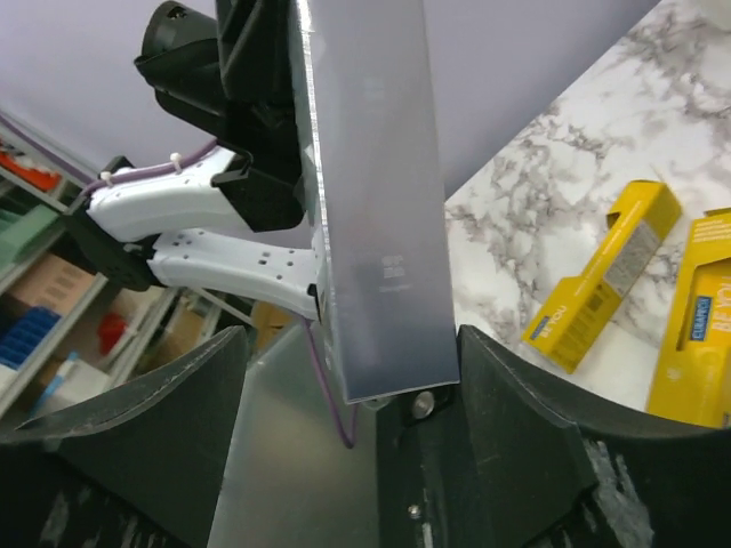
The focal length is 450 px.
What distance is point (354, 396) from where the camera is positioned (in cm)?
13.4

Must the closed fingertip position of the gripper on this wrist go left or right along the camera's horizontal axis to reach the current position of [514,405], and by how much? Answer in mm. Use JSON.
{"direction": "right", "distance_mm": 35}

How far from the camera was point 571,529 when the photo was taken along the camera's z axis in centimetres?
6.9

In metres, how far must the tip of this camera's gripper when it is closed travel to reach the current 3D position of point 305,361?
0.630

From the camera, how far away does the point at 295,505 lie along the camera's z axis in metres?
0.542

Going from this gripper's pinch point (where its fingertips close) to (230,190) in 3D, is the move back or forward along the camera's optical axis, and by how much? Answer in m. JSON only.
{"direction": "forward", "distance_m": 0.199}

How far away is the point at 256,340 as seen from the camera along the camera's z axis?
2684 millimetres

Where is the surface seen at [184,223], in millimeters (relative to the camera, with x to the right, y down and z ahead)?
(-169, -49, 411)

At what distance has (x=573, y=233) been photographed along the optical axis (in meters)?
0.436

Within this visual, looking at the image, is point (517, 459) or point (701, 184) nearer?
point (517, 459)

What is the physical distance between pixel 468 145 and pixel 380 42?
58.2cm

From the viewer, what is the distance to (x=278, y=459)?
2.100 feet

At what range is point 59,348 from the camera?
6.940ft

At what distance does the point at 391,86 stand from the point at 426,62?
0.013 m

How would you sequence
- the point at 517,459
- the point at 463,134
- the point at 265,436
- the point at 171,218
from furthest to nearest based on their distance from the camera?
the point at 265,436 > the point at 463,134 > the point at 171,218 > the point at 517,459

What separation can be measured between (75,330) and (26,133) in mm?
1893

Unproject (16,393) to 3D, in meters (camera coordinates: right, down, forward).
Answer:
(-1.425, 0.473, 1.793)

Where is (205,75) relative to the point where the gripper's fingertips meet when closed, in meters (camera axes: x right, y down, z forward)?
(-0.095, -0.144, 0.126)

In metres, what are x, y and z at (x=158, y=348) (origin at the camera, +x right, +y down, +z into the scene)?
(-1.155, 0.397, 2.449)

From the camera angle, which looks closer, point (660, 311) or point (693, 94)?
point (660, 311)

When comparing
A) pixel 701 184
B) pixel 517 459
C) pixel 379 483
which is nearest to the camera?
pixel 517 459

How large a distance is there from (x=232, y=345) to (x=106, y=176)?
1.274ft

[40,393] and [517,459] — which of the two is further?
[40,393]

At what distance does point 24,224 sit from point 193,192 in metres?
2.479

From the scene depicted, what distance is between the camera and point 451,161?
69.1 centimetres

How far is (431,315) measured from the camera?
13.7cm

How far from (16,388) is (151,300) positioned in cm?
85.5
